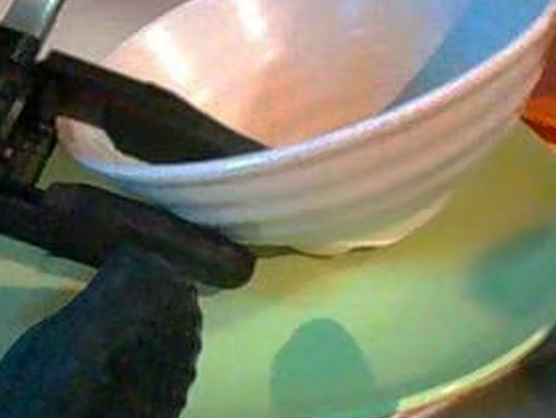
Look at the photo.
Quick one: depth of the point at (448,344), in centimeters? Tell me briefly. Answer: I'd estimate 22.5cm.
Report the depth value at the point at (229,302). [centimeters] Tell me briefly. Answer: Close to 26.1cm.
Compute the depth of the point at (282,338) in camera coordinates. [centimeters] Tell me briefly. Answer: I'd say 24.4cm.
Along the optical axis, what's the offset from the point at (209,193) to the point at (524,254), in centimeters? Tell me briefly. Answer: That's about 4.6cm.
Quick check: how far is the point at (209,193) from the point at (448,344), in centimeters? Tell me briefly. Answer: roughly 7.9cm
What is the depth value of the point at (115,330), in centimeters? Tell me briefly. Answer: The depth is 8.2cm.
distance from the point at (229,302) to the point at (372,61), in centimeters? Tell me briefly. Answer: Roughly 10.8cm.
